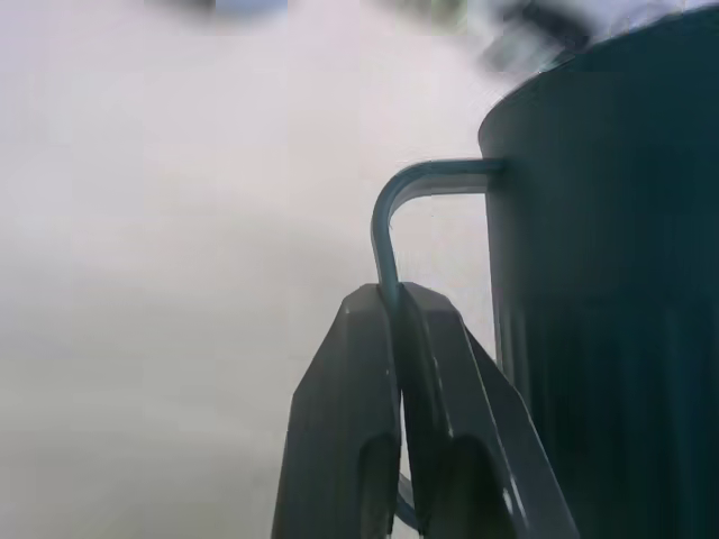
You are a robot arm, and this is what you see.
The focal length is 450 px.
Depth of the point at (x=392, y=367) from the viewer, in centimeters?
about 6.5cm

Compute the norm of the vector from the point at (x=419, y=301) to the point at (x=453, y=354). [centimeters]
about 1.3cm

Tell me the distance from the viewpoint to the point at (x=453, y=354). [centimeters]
about 6.9cm

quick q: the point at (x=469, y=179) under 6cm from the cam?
no

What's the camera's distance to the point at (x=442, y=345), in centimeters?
about 7.1cm

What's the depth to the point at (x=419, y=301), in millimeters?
about 79mm

